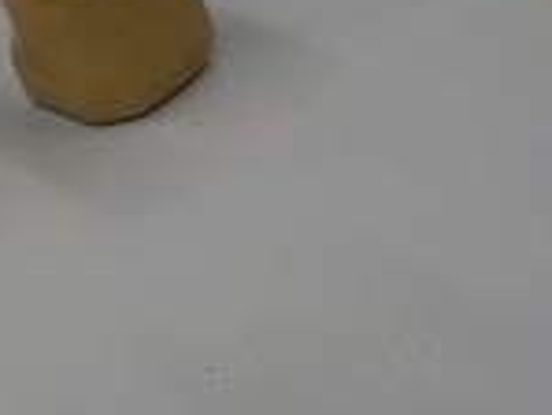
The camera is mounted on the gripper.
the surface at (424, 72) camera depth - 13.5in
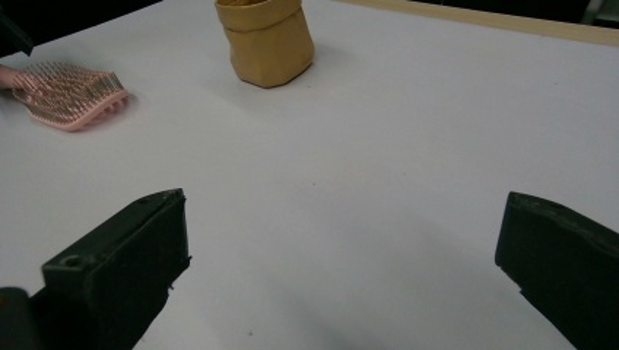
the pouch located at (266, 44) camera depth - 11.1in
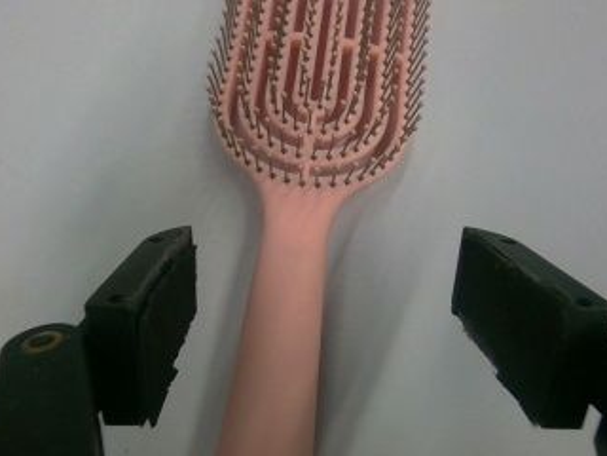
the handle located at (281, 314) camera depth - 4.7in
